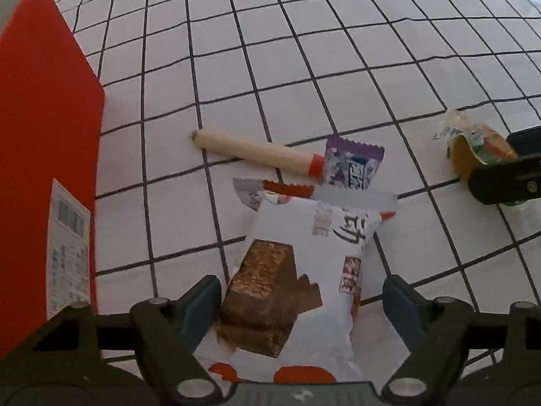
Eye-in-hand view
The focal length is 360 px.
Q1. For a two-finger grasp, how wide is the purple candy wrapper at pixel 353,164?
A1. 2.6 cm

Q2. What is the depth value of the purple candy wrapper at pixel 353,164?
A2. 17.3 cm

